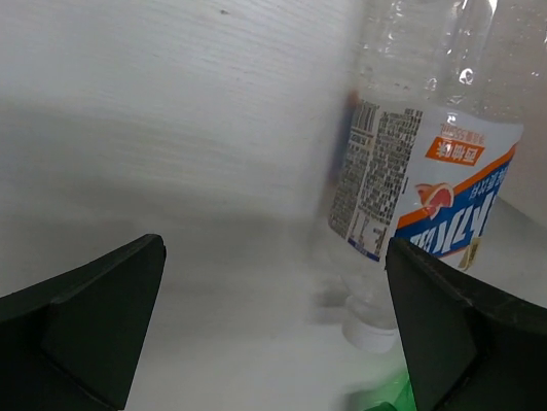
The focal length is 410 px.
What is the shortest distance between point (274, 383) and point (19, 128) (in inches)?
7.88

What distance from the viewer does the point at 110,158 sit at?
175 millimetres

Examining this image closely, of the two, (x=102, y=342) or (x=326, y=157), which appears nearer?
(x=102, y=342)

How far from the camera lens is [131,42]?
0.532 feet

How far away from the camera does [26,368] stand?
0.075 metres

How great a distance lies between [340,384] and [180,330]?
128 millimetres

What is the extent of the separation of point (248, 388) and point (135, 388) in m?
0.068

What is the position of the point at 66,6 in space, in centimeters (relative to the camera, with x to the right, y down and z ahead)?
(-7.7, -7.4, 15.1)

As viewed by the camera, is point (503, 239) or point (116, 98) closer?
point (116, 98)

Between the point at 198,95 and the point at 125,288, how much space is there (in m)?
0.094

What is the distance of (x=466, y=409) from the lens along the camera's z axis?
83 mm

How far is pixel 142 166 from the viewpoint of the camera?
18.1 centimetres

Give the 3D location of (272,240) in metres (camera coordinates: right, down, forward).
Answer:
(0.000, 0.019, 0.218)

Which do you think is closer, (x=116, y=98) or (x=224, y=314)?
(x=116, y=98)

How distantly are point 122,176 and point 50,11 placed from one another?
0.224ft

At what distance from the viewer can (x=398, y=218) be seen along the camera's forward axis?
16.6 cm

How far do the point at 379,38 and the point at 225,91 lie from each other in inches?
3.23

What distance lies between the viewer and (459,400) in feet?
0.282

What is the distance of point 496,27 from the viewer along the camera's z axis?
216 mm

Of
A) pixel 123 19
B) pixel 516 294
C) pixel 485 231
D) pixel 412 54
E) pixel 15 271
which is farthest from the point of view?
pixel 516 294

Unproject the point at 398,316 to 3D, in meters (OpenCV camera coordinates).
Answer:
(0.042, 0.037, 0.133)

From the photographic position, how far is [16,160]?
6.46 inches

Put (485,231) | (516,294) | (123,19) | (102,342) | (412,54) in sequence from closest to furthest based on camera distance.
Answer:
(102,342) → (123,19) → (412,54) → (485,231) → (516,294)
